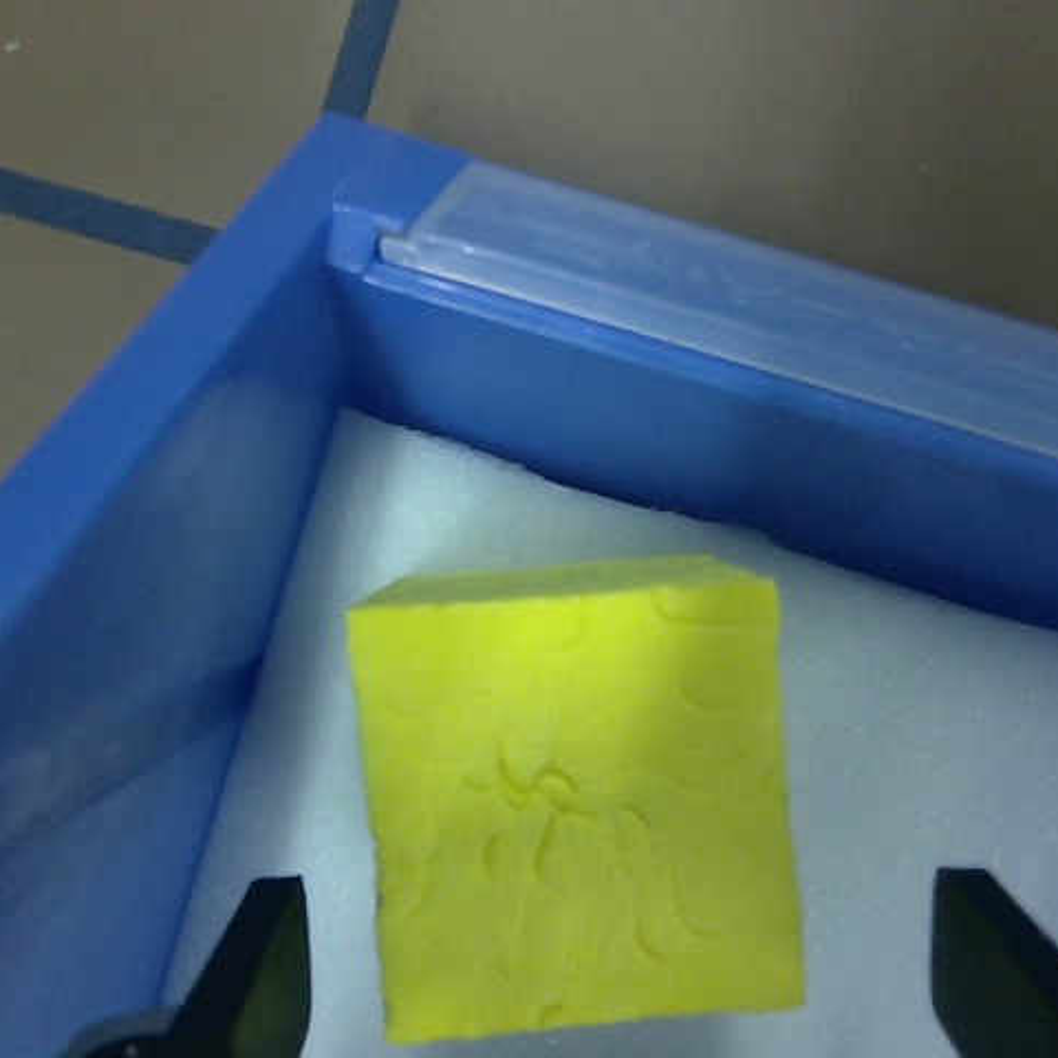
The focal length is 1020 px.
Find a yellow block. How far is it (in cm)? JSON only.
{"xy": [574, 748], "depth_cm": 13.5}
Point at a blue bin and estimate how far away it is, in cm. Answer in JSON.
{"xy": [29, 726], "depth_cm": 11.1}
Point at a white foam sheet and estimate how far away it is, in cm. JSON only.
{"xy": [959, 737], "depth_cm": 18.9}
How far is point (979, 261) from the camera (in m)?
0.220
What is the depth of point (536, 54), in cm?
22.1
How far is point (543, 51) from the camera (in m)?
0.221
